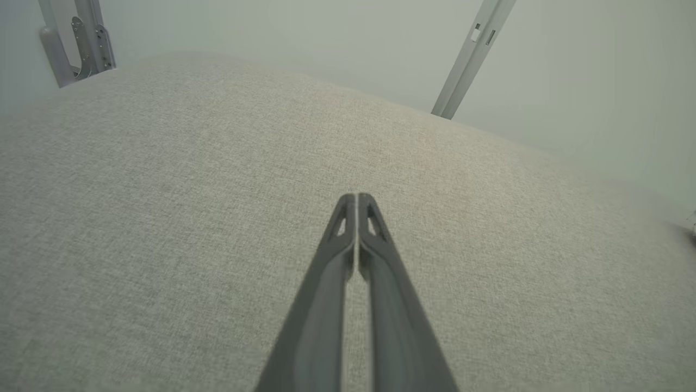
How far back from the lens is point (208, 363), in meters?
0.125 m
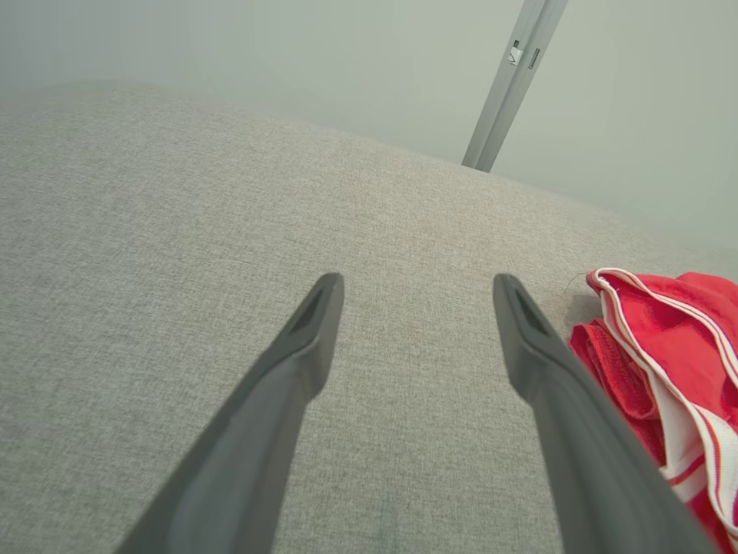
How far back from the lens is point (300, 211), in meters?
0.270 m
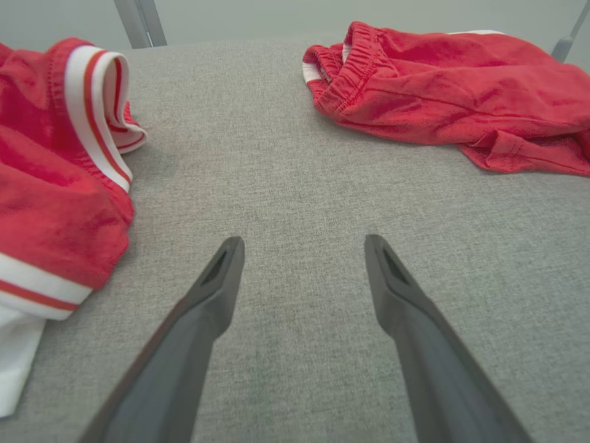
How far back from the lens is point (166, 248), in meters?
0.154 m
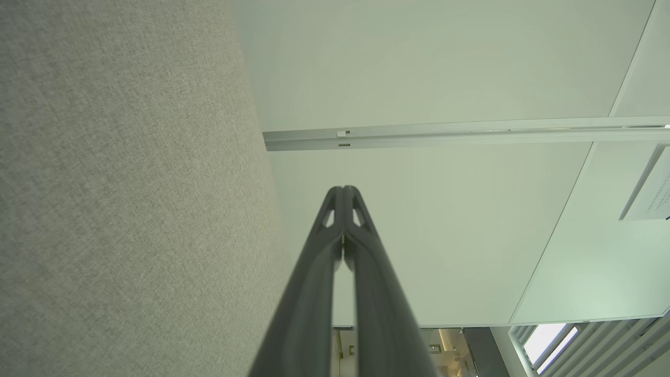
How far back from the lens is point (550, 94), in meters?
0.601 m
